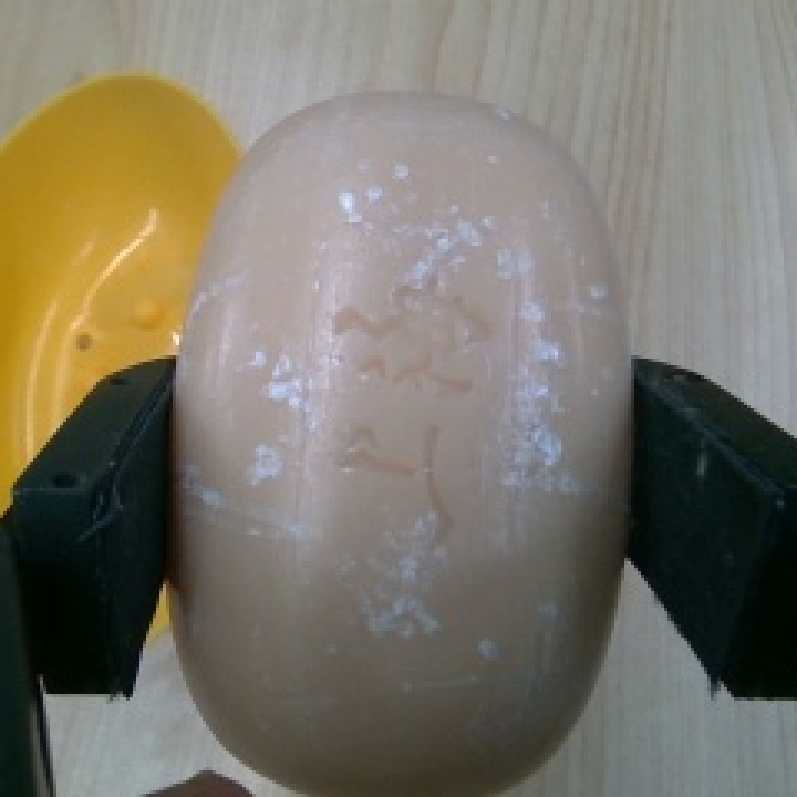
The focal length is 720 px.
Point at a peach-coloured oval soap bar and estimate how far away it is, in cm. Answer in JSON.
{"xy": [403, 453], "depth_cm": 7.4}
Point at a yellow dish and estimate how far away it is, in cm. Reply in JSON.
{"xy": [54, 297], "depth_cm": 17.5}
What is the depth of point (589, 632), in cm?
8.0
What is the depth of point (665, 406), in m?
0.08
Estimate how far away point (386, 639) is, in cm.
7.4
